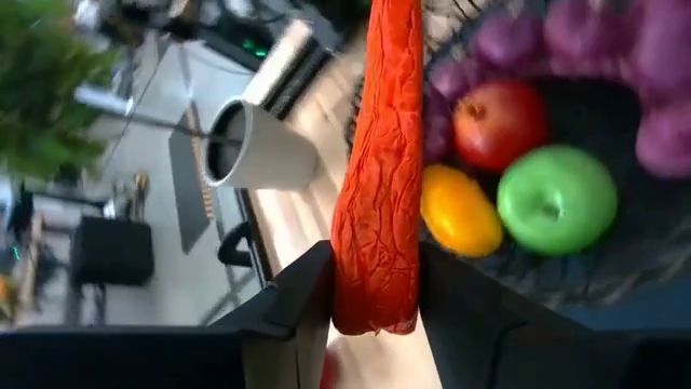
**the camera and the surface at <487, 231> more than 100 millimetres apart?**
Yep.

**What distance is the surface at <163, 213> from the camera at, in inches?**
134.0 inches, roughly.

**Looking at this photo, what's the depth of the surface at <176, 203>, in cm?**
The camera is 324.8 centimetres from the surface at <176, 203>.

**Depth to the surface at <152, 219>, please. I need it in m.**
Approximately 3.560 metres.

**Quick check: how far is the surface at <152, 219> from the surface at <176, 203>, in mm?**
536 millimetres or so.

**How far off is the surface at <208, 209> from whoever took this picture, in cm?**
Approximately 278.0 centimetres.

